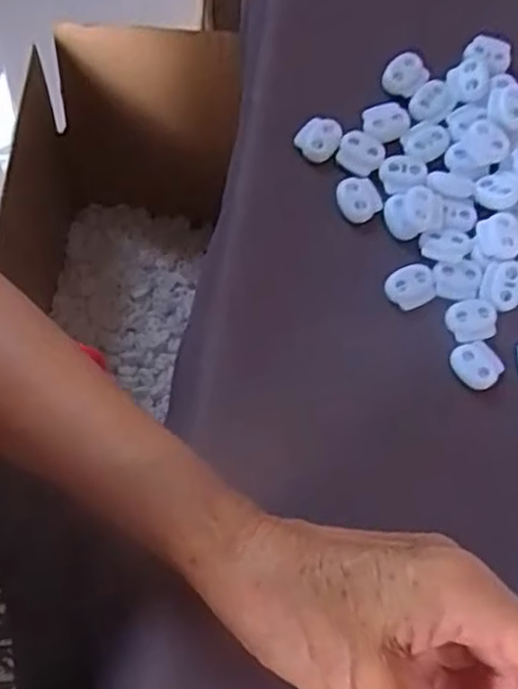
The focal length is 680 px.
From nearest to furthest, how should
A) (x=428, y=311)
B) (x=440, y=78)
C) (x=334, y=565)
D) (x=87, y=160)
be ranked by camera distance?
(x=334, y=565), (x=428, y=311), (x=440, y=78), (x=87, y=160)

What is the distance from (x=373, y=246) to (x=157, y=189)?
57.6 cm

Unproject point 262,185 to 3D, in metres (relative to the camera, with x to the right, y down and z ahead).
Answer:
(-0.001, -0.076, 0.371)

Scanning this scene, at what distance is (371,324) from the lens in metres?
0.339

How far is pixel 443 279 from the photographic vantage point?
34.3cm

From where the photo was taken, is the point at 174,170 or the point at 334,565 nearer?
the point at 334,565

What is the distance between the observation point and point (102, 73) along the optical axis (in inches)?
28.90

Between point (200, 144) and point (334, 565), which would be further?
point (200, 144)

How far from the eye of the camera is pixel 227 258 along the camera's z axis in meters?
0.361

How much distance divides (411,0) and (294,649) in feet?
1.818

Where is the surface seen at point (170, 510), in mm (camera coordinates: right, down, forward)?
(-30, 57, 227)

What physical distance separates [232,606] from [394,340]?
0.535 feet

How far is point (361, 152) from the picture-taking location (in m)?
0.368

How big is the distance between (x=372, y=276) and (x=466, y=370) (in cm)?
6.3

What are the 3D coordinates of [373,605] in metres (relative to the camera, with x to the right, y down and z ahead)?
(0.037, 0.084, 0.212)

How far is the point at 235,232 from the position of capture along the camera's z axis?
365 mm

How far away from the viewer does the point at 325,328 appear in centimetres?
34.2

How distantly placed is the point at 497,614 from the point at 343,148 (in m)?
0.236

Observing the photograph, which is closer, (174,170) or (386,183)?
(386,183)

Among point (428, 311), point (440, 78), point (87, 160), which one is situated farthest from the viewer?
point (87, 160)

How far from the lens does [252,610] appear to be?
214mm

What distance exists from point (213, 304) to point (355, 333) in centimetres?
7.1

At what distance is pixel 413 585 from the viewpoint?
0.214 m
